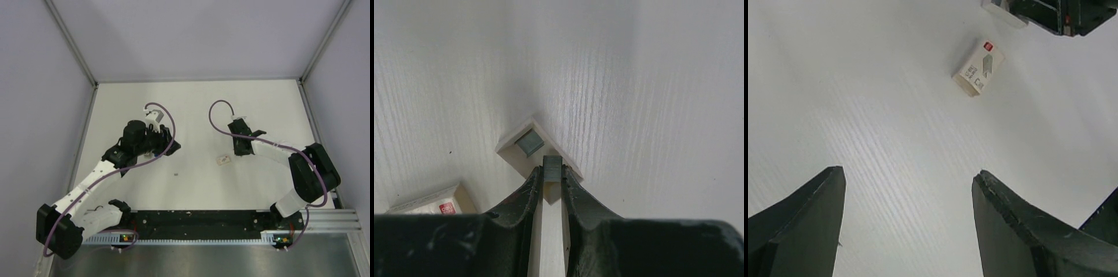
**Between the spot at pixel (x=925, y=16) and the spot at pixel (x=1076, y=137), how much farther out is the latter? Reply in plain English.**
That's about 9.2 centimetres.

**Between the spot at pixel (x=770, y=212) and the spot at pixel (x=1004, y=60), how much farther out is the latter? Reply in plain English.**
That's about 31.7 centimetres.

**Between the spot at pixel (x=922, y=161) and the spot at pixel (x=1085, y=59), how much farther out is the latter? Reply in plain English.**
That's about 13.2 centimetres.

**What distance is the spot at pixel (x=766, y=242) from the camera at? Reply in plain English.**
The camera is 7.6 centimetres from the spot at pixel (x=766, y=242).

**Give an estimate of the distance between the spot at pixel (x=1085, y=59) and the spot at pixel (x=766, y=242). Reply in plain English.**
It comes to 47.6 centimetres.

